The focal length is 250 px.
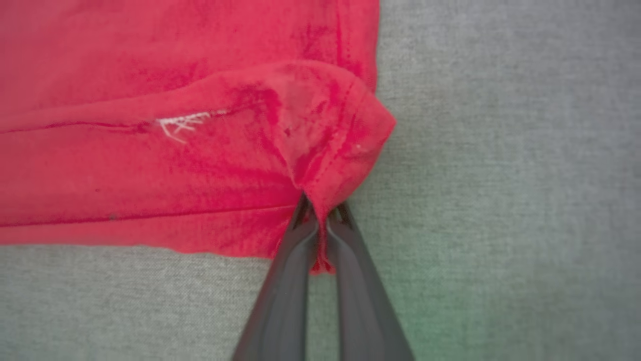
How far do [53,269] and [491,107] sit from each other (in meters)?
0.20

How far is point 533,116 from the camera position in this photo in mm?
91

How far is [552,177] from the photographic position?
0.296ft

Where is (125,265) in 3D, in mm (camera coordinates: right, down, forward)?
(-81, 37, 101)

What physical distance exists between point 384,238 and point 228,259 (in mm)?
62

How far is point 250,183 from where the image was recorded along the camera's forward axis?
0.10m

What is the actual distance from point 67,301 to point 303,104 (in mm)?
136

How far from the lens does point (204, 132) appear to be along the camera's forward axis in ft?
0.32

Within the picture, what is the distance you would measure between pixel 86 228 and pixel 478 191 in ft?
0.53

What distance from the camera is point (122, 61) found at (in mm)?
101

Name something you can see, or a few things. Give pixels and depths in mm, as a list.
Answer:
- garment (175,150): 98 mm

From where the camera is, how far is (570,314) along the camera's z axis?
0.293 ft

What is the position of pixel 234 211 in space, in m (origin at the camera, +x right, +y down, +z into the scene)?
(-0.033, 0.013, 0.097)

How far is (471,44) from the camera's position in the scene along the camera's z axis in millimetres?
94

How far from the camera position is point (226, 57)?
3.87 inches
